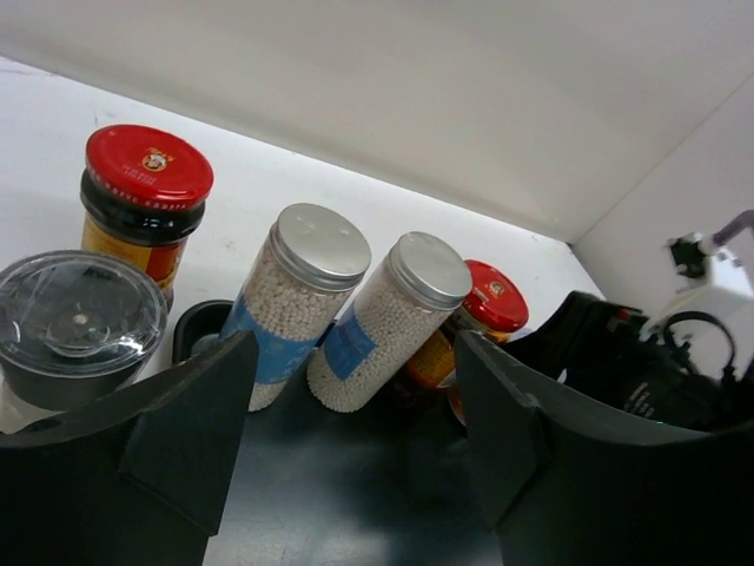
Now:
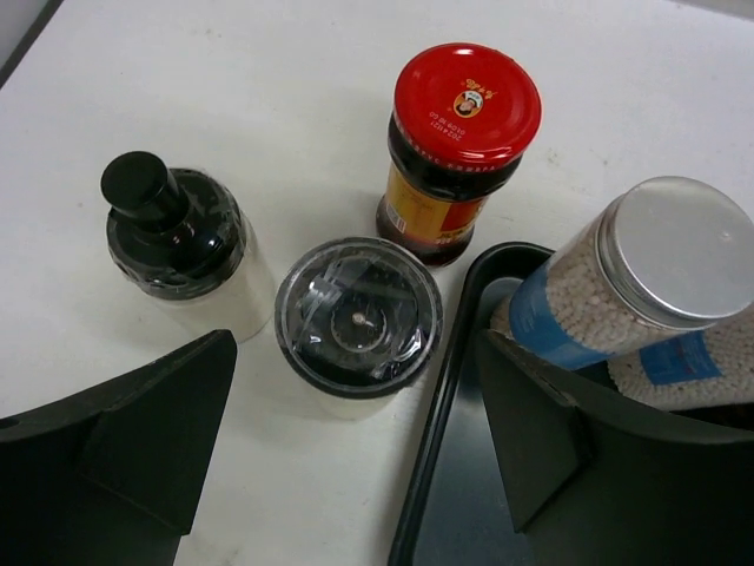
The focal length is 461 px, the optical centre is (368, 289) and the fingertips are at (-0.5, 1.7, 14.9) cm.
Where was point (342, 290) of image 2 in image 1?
[59, 289]
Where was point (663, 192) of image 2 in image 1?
[303, 211]
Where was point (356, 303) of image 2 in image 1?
[75, 300]
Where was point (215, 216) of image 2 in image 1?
out of view
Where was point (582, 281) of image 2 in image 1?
[269, 278]
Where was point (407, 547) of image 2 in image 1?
out of view
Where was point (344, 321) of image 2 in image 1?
[66, 314]
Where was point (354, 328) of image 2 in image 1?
[74, 325]
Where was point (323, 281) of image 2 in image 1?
[37, 282]
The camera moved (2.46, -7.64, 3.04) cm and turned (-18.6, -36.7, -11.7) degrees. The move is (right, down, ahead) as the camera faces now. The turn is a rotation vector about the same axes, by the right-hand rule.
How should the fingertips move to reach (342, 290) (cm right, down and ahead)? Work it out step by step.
Same point in image 1: (59, 289)
Lens distortion: small
With the camera's turn undone = (59, 289) rotated by (18.6, 36.7, 11.7) degrees = (404, 115)
Disparity in y = 115 − 290 = -175 px
Pixels from centre = 115 − 289 = -174 px
Depth = (focal length × move down − pixels from centre × move ahead) / disparity = (461 × (-7.64) − (-174) × 3.04) / (-175) = (-3522.04 − (-528.96)) / (-175) = -2993.08 / (-175) = 17.1 cm
Right of the camera = (x − centre x) × depth / focal length = (342 − 368) × 17.1 / 461 = -1.0 cm
Down from the camera = (y − centre y) × depth / focal length = (290 − 289) × 17.1 / 461 = 0.0 cm
Offset = (right, down, depth) − fingertips = (-1.0, 0.0, 17.1) − (-0.5, 1.7, 14.9) = (-0.5, -1.7, 2.2) cm
Is that point where the fingertips would close? no
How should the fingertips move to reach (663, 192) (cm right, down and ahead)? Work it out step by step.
Same point in image 1: (303, 211)
Lens distortion: small
With the camera's turn undone = (303, 211) rotated by (18.6, 36.7, 11.7) degrees = (678, 32)
Disparity in y = 32 − 192 = -160 px
Pixels from centre = 32 − 289 = -257 px
Depth = (focal length × move down − pixels from centre × move ahead) / disparity = (461 × (-7.64) − (-257) × 3.04) / (-160) = (-3522.04 − (-781.28)) / (-160) = -2740.76 / (-160) = 17.1 cm
Right of the camera ≈ 11.1 cm
Down from the camera ≈ -3.6 cm
Offset = (right, down, depth) − fingertips = (11.1, -3.6, 17.1) − (-0.5, 1.7, 14.9) = (11.6, -5.3, 2.2) cm
Is that point where the fingertips would close? no
